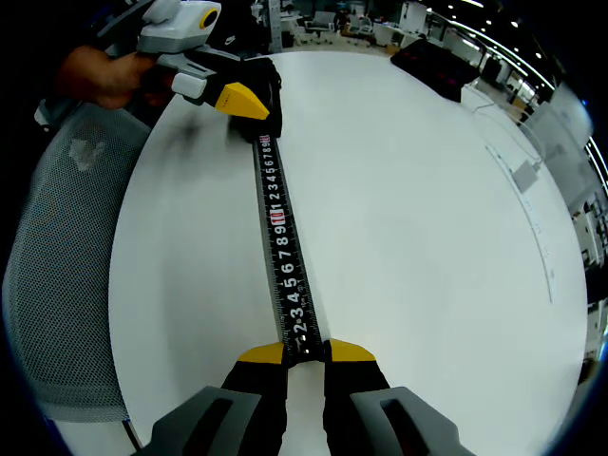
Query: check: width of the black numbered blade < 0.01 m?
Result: no
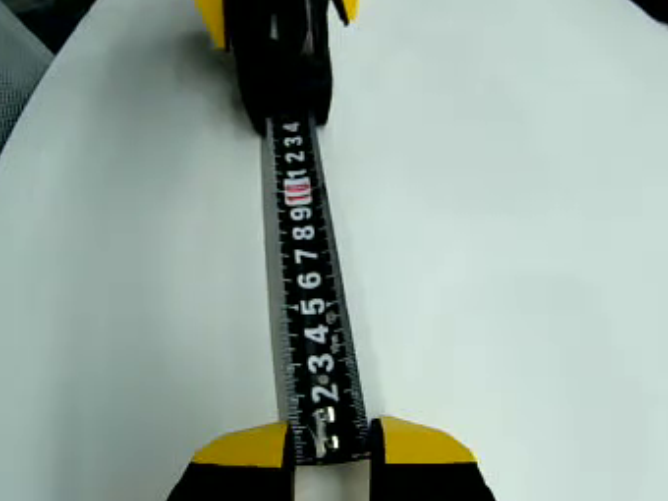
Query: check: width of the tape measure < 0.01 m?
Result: no
